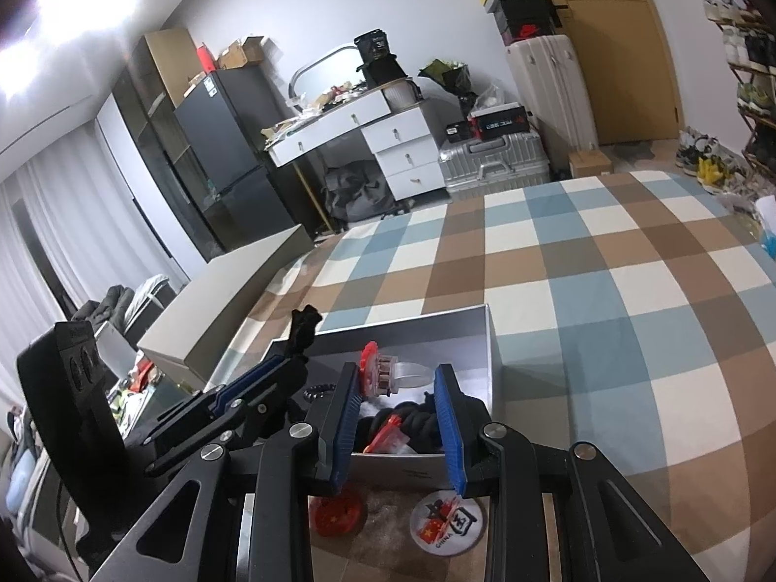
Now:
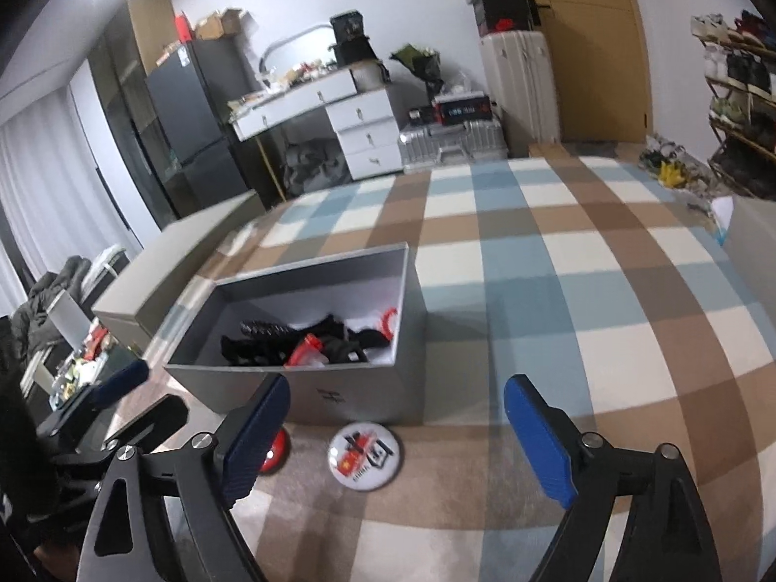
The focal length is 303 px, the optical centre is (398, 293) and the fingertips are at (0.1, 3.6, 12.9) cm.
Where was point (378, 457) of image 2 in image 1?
[462, 524]
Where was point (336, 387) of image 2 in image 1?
[423, 468]
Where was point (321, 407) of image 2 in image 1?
[403, 479]
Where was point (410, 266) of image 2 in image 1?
[491, 326]
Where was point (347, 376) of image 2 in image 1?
[435, 461]
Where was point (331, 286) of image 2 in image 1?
[405, 345]
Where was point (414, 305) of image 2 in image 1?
[497, 367]
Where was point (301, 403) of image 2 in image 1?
[382, 475]
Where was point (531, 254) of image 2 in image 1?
[601, 293]
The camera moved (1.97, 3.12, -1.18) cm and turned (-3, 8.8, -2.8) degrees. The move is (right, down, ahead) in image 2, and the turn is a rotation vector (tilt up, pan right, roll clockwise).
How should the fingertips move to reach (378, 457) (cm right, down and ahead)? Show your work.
Match in image 1: (462, 524)
Lens distortion: too large to triangulate
Depth ≈ 15.4 cm
Right of the camera ≈ -1.2 cm
Down from the camera ≈ 9.3 cm
Offset = (right, down, depth) − fingertips = (-1.2, 9.3, 15.4) − (0.1, 3.6, 12.9) = (-1.3, 5.7, 2.5) cm
Would closing now pinch that exact spot? no
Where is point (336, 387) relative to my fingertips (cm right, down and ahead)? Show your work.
Match in image 1: (423, 468)
Lens distortion: too large to triangulate
Depth ≈ 14.5 cm
Right of the camera ≈ -3.1 cm
Down from the camera ≈ 4.7 cm
Offset = (right, down, depth) − fingertips = (-3.1, 4.7, 14.5) − (0.1, 3.6, 12.9) = (-3.2, 1.1, 1.6) cm
Would closing now pinch that exact spot? maybe
